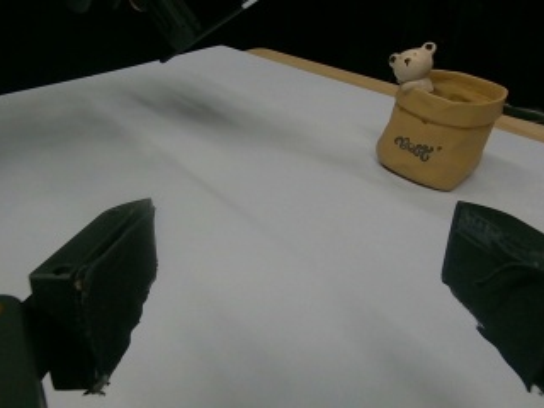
Width across the tan fabric pouch at x=437, y=128, please. A rough figure will do.
Answer:
About 72 millimetres, judging by the image.
How far is the tan fabric pouch at x=437, y=128 from me, looking through this camera? A rough figure will do.
Answer:
About 278 millimetres from the camera.
